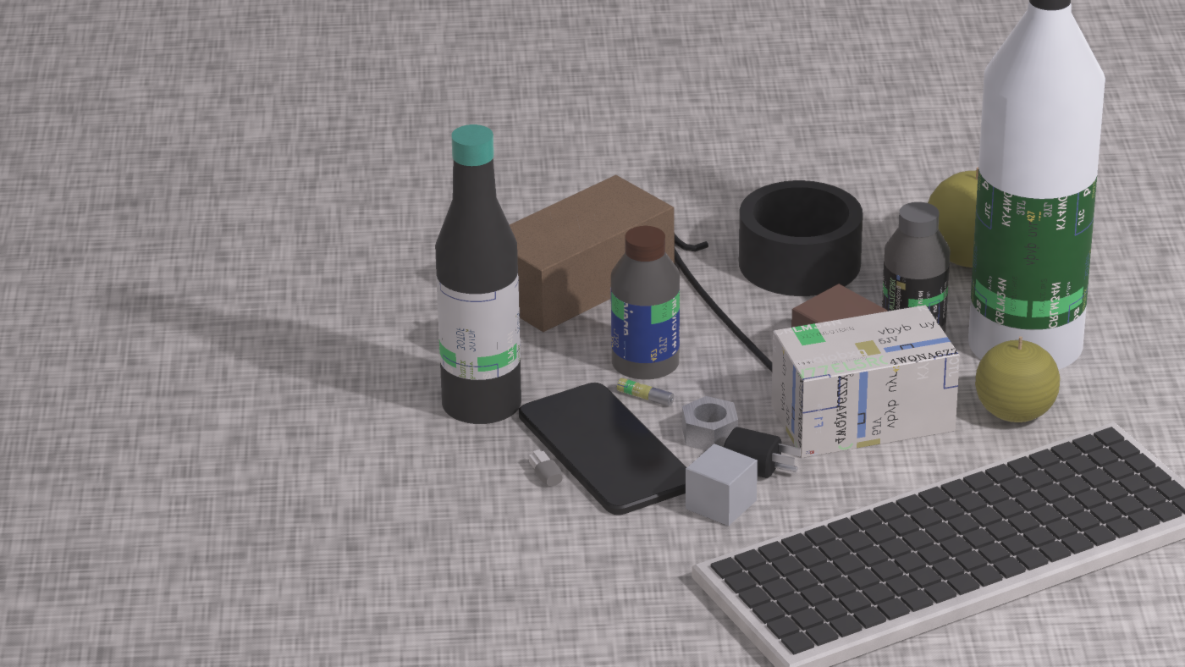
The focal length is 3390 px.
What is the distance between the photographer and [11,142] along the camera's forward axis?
287.9 centimetres

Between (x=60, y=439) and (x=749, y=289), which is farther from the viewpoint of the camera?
(x=749, y=289)

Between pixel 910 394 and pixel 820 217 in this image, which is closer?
pixel 910 394

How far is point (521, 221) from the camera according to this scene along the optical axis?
2653mm

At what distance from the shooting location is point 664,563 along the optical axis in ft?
7.80

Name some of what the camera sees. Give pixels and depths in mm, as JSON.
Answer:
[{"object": "box", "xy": [581, 248], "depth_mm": 2619}, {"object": "bottle", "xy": [917, 263], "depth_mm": 2557}]

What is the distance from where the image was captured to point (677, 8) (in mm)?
3069

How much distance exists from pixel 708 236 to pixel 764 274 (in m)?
0.09

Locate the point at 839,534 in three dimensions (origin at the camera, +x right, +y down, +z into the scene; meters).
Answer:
(0.173, 0.141, 2.376)

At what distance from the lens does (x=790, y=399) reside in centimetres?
248.6

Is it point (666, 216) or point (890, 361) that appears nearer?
point (890, 361)

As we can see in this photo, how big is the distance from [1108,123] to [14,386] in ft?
3.14

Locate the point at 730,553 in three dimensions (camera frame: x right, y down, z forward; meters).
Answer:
(0.097, 0.153, 2.364)

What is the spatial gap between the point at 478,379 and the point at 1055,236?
1.439ft

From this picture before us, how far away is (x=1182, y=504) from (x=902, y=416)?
0.713 feet

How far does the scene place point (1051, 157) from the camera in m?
2.47

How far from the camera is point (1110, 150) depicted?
2.85 metres

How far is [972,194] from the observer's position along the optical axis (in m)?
2.66
